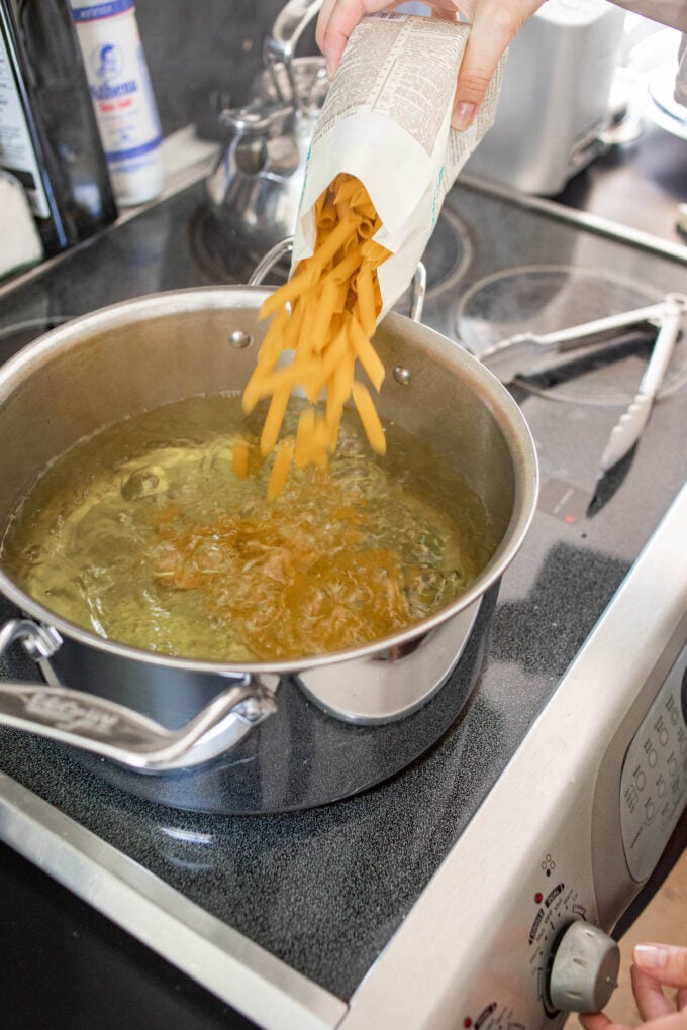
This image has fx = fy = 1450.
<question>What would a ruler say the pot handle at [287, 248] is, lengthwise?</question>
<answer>10.3 cm, roughly.</answer>
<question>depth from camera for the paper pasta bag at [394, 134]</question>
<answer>Close to 76.7 cm.</answer>
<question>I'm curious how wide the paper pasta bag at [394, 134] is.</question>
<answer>It's about 8.5 cm across.</answer>
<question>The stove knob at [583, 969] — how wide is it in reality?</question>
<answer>Best guess: 4.5 cm.</answer>
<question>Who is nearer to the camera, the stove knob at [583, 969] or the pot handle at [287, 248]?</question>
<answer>Should be the stove knob.</answer>
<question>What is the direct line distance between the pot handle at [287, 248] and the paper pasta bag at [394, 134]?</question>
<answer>The distance is about 14.5 cm.</answer>
